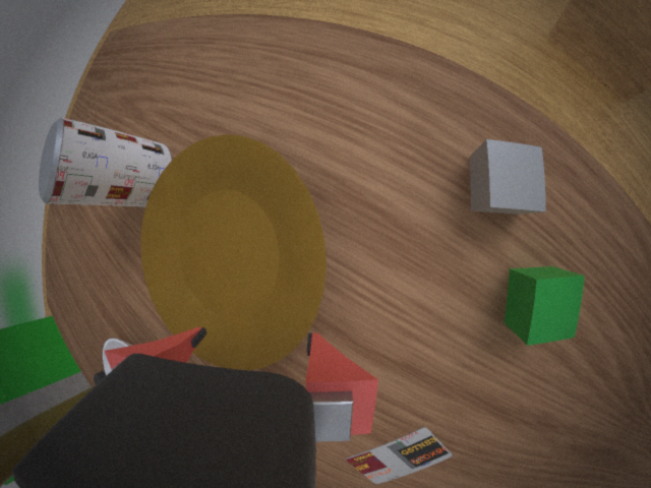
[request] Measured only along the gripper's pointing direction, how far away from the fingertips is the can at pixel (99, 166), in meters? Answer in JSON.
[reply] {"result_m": 0.020}
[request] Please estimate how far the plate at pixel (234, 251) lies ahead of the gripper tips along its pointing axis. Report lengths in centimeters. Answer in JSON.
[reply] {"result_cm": 6.7}
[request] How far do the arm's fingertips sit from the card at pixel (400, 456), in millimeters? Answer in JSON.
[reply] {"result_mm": 181}
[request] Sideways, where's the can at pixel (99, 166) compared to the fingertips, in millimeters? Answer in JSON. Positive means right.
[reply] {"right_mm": -128}
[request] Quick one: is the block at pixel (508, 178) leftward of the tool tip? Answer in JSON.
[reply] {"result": false}
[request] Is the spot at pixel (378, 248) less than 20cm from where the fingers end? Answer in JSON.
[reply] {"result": true}
